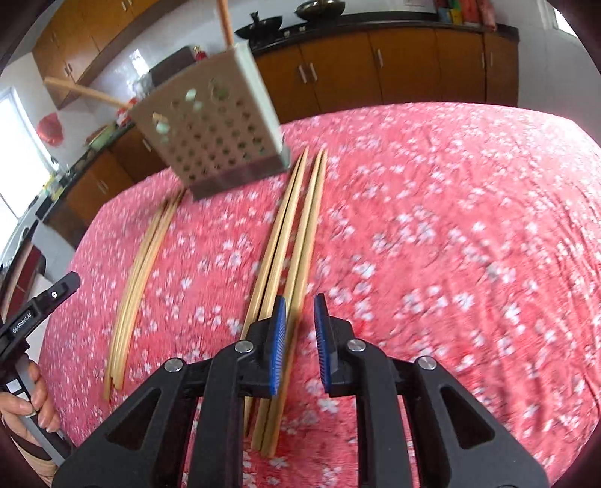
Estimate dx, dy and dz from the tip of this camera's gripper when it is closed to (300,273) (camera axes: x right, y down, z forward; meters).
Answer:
(-0.001, -0.017, 0.024)

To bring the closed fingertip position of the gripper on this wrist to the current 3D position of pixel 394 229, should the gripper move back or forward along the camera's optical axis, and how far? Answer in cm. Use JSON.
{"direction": "forward", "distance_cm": 2.7}

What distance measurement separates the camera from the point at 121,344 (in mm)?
157

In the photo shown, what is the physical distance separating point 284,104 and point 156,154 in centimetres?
97.6

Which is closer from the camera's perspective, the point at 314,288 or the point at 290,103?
the point at 314,288

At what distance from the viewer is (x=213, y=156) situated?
0.739 ft

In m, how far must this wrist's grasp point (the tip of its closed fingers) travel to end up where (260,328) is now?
0.04

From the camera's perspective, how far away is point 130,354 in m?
0.15

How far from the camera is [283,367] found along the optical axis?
0.12m

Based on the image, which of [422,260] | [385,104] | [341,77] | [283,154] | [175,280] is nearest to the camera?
[422,260]

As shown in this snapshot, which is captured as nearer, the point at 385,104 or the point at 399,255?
the point at 399,255

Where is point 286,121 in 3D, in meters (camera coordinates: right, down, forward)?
(-0.085, -0.733, 1.250)

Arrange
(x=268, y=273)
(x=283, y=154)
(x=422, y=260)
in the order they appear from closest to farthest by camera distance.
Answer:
1. (x=422, y=260)
2. (x=268, y=273)
3. (x=283, y=154)

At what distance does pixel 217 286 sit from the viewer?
0.563 ft

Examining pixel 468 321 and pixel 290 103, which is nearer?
pixel 468 321

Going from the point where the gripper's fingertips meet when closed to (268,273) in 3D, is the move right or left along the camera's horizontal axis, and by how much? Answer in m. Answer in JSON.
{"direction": "left", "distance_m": 0.024}

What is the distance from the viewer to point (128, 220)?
31.9 cm

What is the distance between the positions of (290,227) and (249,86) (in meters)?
0.13

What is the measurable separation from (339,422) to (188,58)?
2.08m

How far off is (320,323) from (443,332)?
0.239 feet

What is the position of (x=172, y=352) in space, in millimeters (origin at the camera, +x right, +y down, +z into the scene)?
(-98, 84, 146)

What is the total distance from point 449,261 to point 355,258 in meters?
0.06

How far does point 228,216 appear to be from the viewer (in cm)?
22.5

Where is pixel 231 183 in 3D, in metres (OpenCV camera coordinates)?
(-0.077, -0.069, 0.250)

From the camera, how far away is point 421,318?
0.11m

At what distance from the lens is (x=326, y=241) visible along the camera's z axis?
0.17 meters

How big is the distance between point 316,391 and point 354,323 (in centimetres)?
4.5
